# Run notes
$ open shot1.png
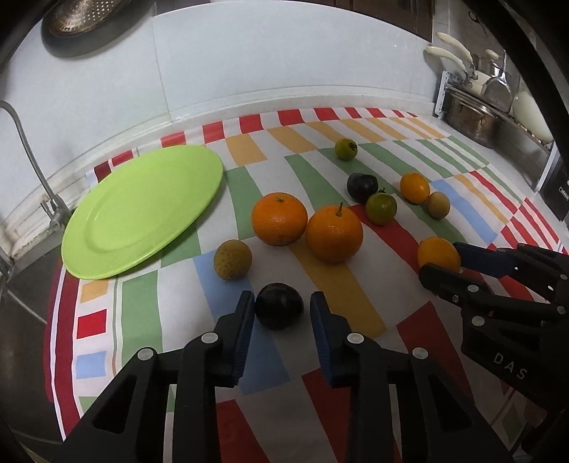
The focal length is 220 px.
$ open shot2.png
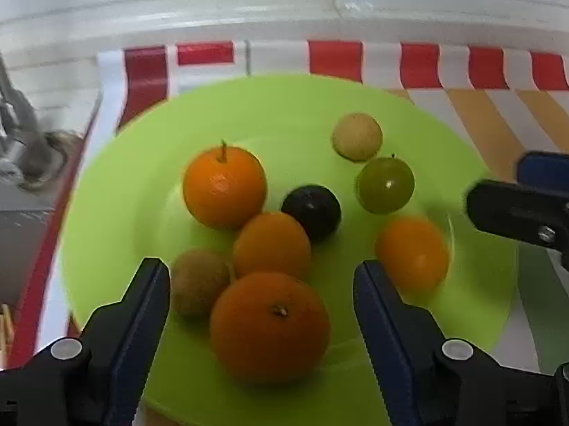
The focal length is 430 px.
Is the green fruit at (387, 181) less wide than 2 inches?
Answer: yes
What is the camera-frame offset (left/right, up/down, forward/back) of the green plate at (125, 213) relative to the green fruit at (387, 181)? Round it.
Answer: left: 5 inches, down: 1 inch, forward: 0 inches
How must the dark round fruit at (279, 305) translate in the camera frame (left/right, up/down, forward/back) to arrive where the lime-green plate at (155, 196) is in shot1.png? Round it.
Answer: left: 6 inches, up: 3 inches, forward: 4 inches
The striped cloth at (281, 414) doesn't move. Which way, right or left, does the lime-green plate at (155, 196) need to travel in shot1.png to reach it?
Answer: right
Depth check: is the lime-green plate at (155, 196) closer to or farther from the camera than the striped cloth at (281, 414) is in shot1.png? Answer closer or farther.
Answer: farther
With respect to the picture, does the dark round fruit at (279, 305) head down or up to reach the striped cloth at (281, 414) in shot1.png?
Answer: down
